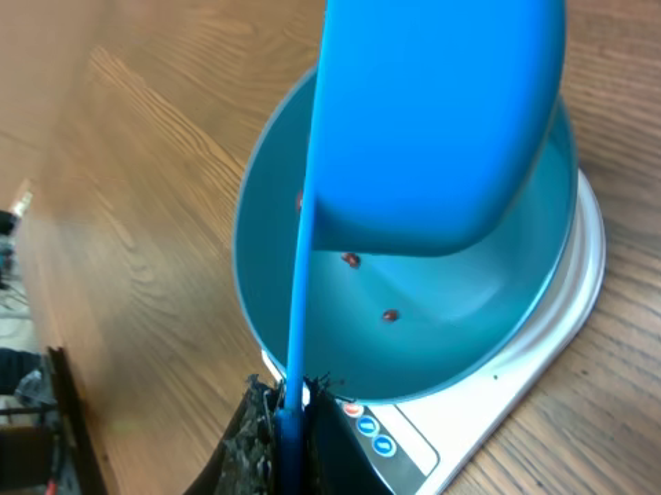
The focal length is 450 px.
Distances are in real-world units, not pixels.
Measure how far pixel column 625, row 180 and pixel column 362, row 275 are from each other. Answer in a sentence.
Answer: A string stretched from pixel column 625, row 180 to pixel column 362, row 275 would measure 14.2 centimeters.
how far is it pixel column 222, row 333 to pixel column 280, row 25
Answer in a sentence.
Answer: A string stretched from pixel column 222, row 333 to pixel column 280, row 25 would measure 30.1 centimeters.
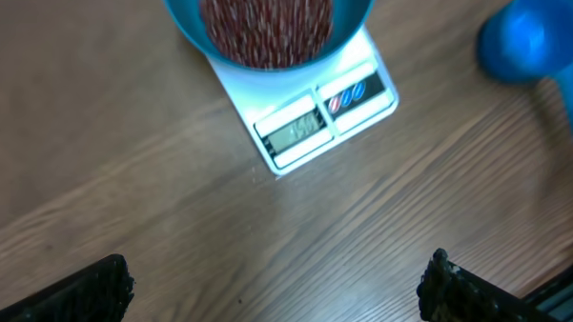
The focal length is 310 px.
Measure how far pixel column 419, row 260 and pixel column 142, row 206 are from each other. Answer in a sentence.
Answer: A string stretched from pixel column 419, row 260 to pixel column 142, row 206 would measure 31.1 centimeters.
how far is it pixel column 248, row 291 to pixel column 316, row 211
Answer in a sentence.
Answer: A string stretched from pixel column 248, row 291 to pixel column 316, row 211 would measure 11.4 centimeters.
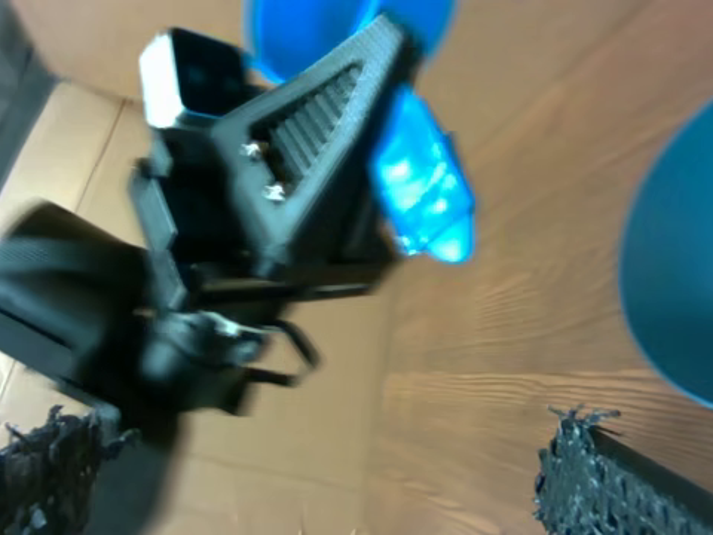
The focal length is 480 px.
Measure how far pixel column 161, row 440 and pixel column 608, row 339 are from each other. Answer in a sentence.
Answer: A string stretched from pixel column 161, row 440 to pixel column 608, row 339 would measure 37.3 centimeters.
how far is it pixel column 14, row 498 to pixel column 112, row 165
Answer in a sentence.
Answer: A string stretched from pixel column 14, row 498 to pixel column 112, row 165 would measure 100.2 centimeters.
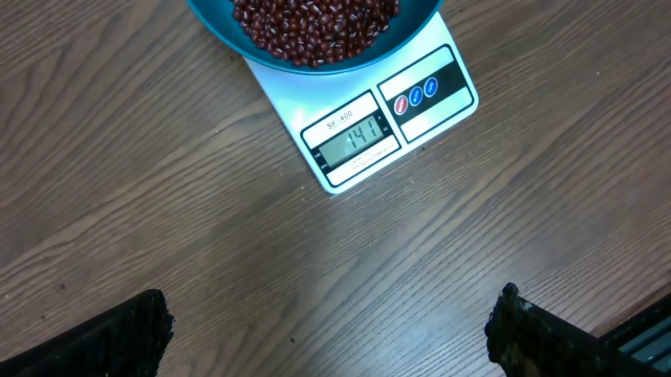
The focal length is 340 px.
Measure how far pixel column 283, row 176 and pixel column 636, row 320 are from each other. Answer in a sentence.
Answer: A string stretched from pixel column 283, row 176 to pixel column 636, row 320 would measure 37.5 centimeters.
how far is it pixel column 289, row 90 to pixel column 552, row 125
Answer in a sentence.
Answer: A string stretched from pixel column 289, row 90 to pixel column 552, row 125 would measure 24.0 centimeters.
